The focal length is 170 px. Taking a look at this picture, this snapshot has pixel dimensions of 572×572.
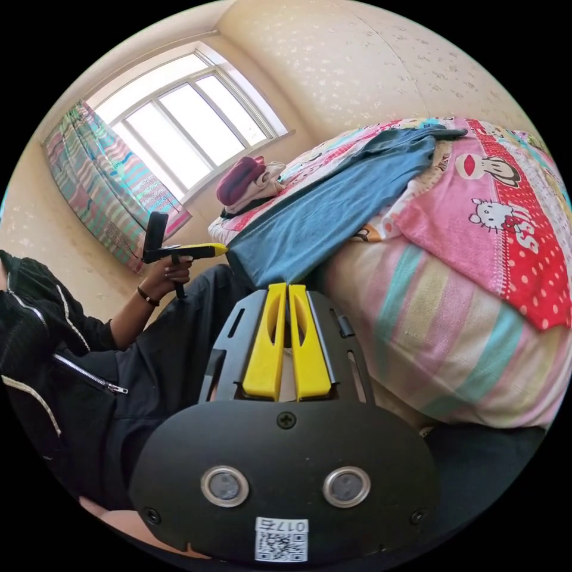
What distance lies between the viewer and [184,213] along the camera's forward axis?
4.292 feet

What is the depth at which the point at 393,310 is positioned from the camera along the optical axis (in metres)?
0.156

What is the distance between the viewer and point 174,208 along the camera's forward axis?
4.046ft

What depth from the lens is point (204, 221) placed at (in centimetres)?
148.6

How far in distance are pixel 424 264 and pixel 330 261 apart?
122mm

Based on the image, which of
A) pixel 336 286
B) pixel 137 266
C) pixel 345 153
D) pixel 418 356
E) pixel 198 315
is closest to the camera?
pixel 418 356

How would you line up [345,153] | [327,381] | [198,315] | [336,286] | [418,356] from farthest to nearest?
1. [345,153]
2. [198,315]
3. [336,286]
4. [418,356]
5. [327,381]

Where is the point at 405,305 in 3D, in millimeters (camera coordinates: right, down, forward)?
(122, 13, 146)

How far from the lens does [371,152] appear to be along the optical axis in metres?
0.389

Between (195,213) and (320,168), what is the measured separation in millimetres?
1362

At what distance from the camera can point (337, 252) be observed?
22.2cm

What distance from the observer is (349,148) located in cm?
62.5

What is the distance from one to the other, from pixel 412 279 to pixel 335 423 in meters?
0.162

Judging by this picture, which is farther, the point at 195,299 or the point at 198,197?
the point at 198,197

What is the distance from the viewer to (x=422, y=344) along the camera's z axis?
0.131 meters

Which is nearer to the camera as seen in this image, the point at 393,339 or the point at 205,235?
the point at 393,339

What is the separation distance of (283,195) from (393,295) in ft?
1.839

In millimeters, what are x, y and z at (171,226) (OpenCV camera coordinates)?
(-1057, -608, 1254)

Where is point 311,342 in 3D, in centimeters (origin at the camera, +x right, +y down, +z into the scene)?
(1.2, 2.4, 7.8)

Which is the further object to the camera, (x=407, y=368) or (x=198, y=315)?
(x=198, y=315)

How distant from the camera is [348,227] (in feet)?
0.727

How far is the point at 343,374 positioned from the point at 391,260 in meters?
0.156

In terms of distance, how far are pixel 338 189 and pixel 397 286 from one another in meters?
0.282
